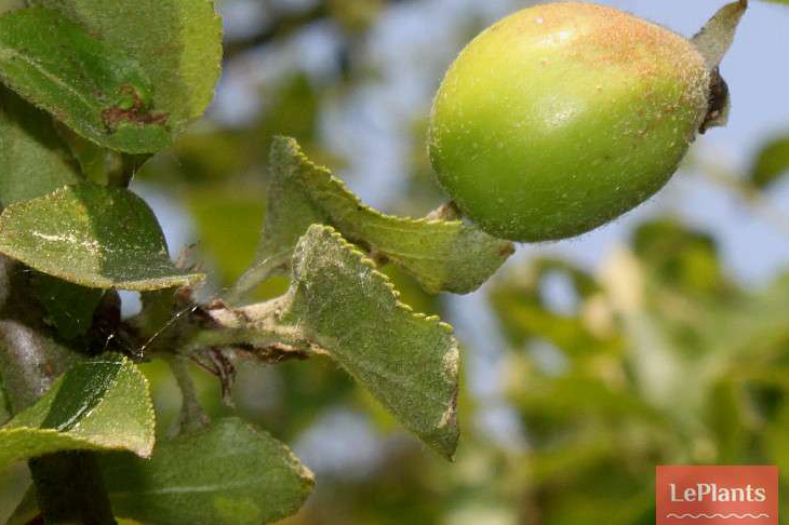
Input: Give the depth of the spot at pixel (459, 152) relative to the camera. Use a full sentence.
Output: The spot at pixel (459, 152) appears at a camera distance of 16.4 centimeters.
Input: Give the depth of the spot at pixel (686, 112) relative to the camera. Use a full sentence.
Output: The spot at pixel (686, 112) appears at a camera distance of 16.3 centimeters.
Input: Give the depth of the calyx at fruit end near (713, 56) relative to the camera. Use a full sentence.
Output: The calyx at fruit end near (713, 56) appears at a camera distance of 17.1 centimeters.
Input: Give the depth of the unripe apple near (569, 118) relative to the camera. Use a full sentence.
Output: The unripe apple near (569, 118) appears at a camera distance of 15.8 centimeters.
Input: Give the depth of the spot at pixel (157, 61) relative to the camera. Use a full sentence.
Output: The spot at pixel (157, 61) appears at a camera distance of 16.3 centimeters.
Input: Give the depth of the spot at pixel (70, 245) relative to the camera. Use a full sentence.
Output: The spot at pixel (70, 245) appears at a camera distance of 15.0 centimeters.
